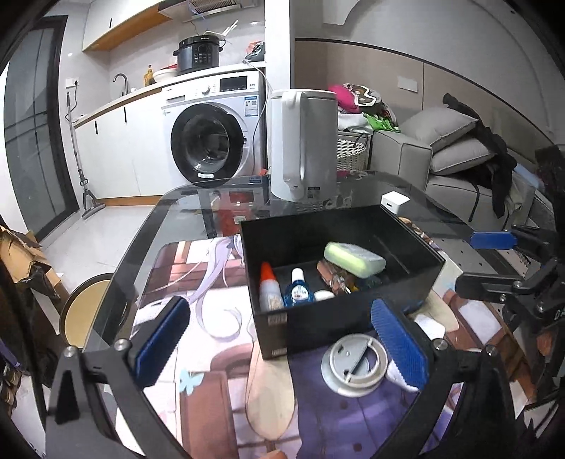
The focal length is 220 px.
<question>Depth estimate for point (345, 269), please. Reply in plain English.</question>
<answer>It's 0.20m away.</answer>
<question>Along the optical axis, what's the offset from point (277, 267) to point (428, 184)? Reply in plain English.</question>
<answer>0.62m behind.</answer>
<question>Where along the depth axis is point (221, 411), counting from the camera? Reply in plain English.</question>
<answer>I'd say 0.12m.</answer>
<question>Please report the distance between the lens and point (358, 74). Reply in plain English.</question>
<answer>1.22m from the camera.</answer>
